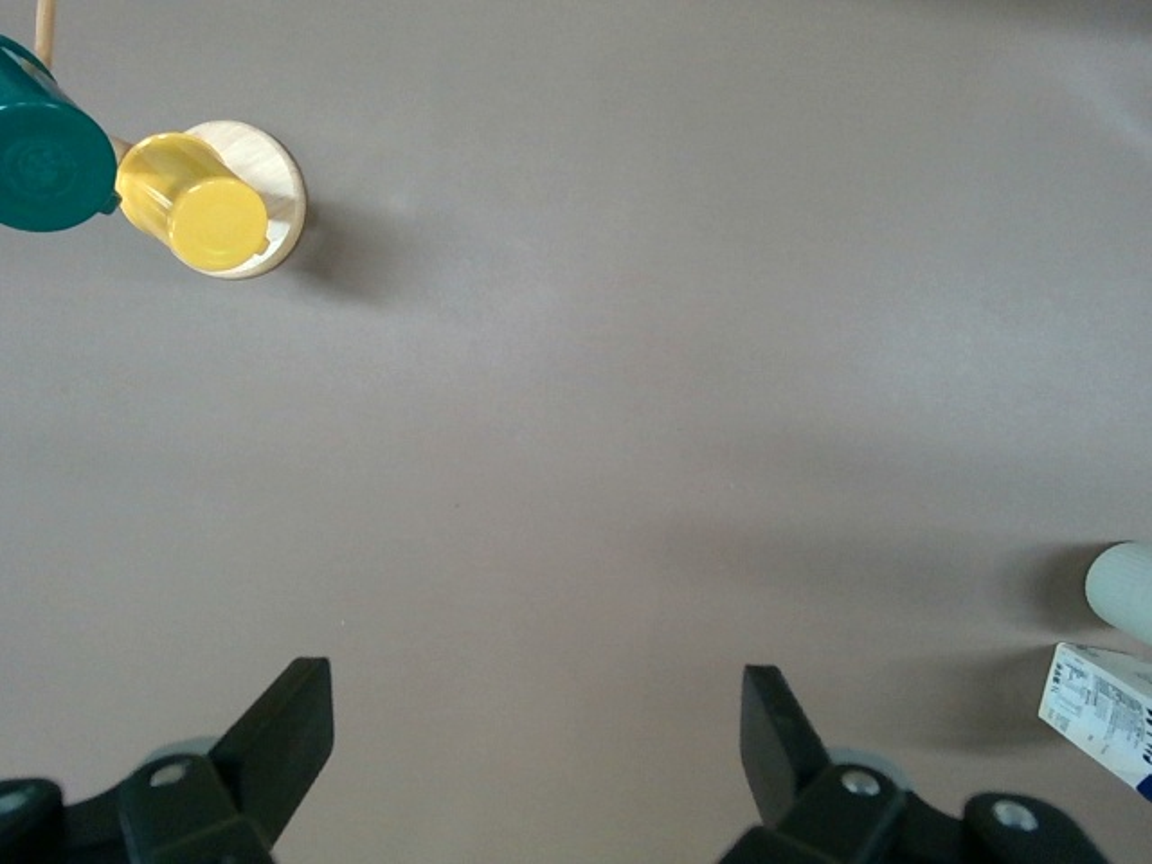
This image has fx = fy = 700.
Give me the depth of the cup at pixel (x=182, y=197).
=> That's 0.439 meters.
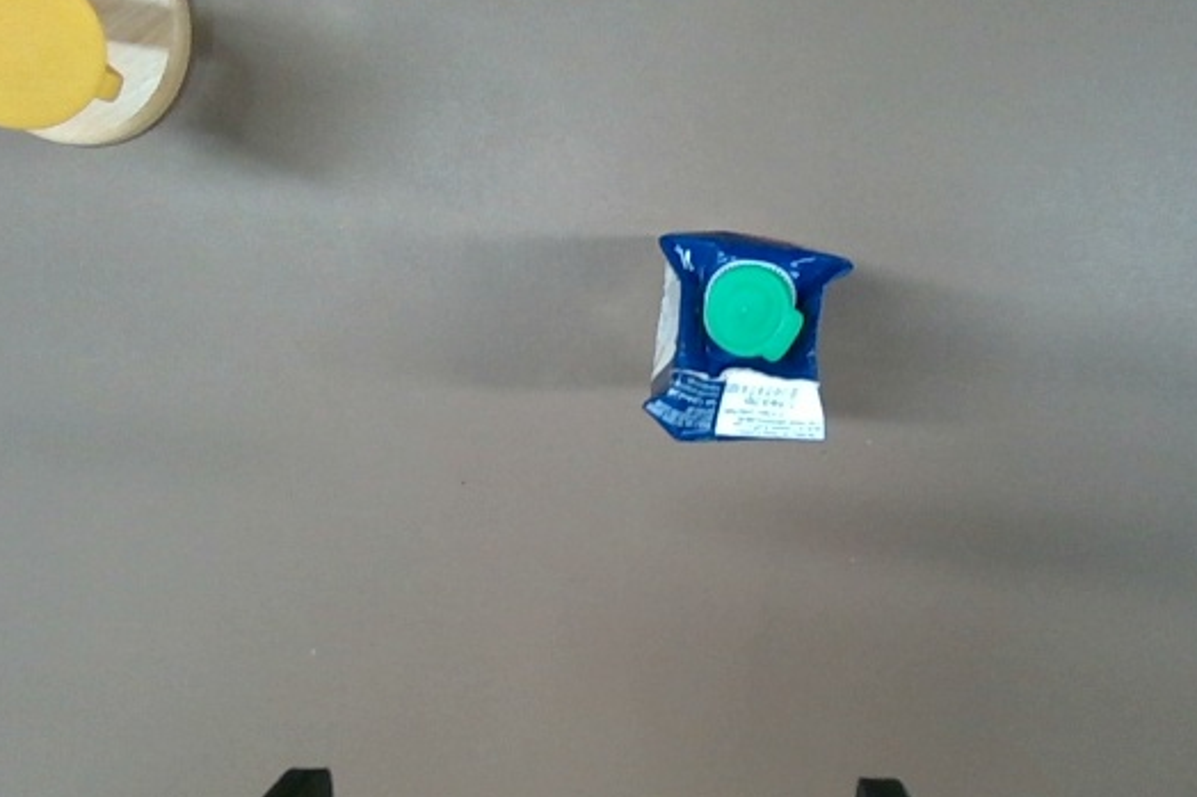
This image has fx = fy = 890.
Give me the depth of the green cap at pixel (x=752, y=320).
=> That's 0.304 meters.
